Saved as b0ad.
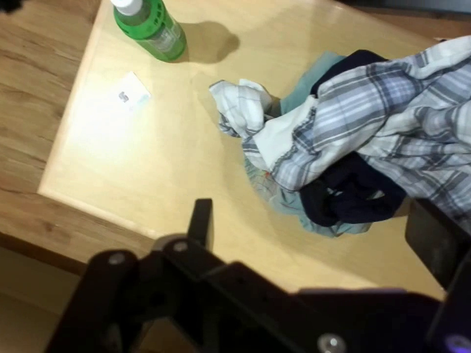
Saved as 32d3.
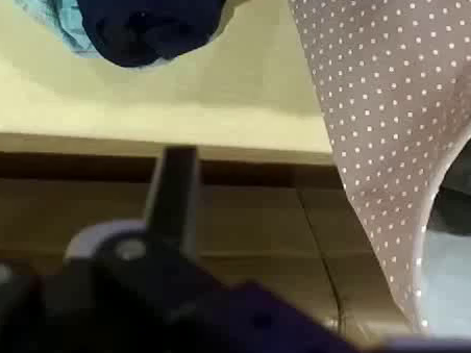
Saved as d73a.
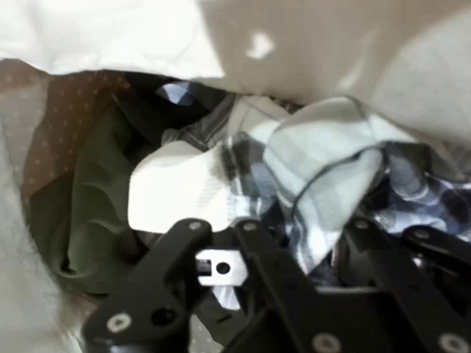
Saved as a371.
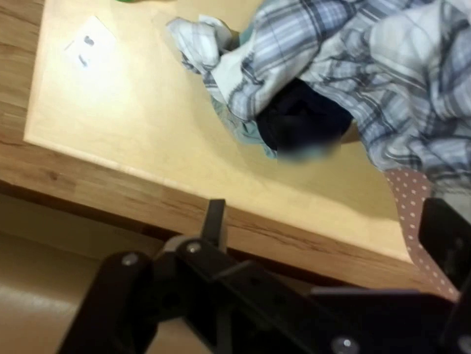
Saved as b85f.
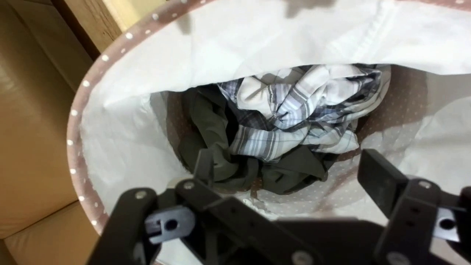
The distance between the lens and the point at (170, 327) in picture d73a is 8.5 cm.
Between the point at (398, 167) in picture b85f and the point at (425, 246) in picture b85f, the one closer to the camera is the point at (425, 246) in picture b85f.
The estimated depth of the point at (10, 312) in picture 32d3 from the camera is 10.3 cm.
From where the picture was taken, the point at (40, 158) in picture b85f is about 75.6 cm away.
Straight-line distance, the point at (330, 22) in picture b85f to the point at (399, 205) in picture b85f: 18.7 cm.
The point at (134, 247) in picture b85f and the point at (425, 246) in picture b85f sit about 8.2 cm from each other.
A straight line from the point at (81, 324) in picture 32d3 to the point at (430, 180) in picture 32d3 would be 44.0 cm long.
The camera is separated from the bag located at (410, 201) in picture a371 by 49.2 cm.
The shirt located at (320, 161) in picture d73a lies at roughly 13.3 cm from the camera.
